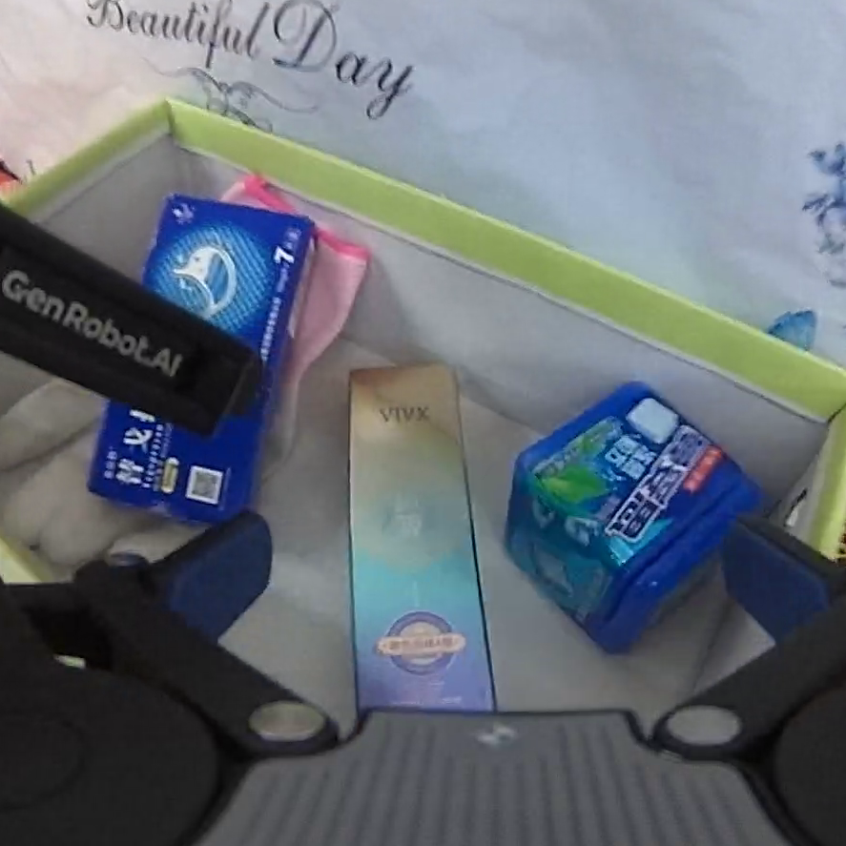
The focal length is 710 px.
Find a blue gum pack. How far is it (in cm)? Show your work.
Location: (615, 501)
Opposite edges: (544, 437), (695, 580)
Apparent span = √((695 - 544)² + (580 - 437)²) = 208 px
Physical span ≈ 5.8 cm
Distance = focal length · physical span / apparent span = 710 · 5.8 / 208 = 19.8 cm
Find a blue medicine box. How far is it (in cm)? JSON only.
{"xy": [225, 260], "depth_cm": 22.3}
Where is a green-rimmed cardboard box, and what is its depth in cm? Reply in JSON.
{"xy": [588, 271], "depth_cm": 20.1}
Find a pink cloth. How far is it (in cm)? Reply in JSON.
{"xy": [329, 291], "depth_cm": 24.0}
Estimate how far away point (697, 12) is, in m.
0.148
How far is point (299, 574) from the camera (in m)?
0.216
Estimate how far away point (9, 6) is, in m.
0.263
